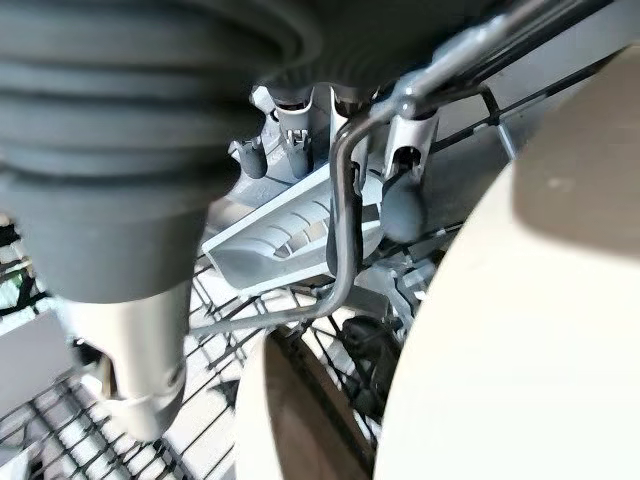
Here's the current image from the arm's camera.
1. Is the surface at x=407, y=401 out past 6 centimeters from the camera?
yep
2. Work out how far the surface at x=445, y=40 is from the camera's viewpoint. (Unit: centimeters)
7.0 centimeters
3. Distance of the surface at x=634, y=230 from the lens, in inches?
2.4 inches
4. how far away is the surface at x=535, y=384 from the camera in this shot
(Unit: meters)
0.060 meters
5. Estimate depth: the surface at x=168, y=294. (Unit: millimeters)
77 millimeters
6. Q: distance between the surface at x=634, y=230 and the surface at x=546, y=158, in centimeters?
2.9 centimeters
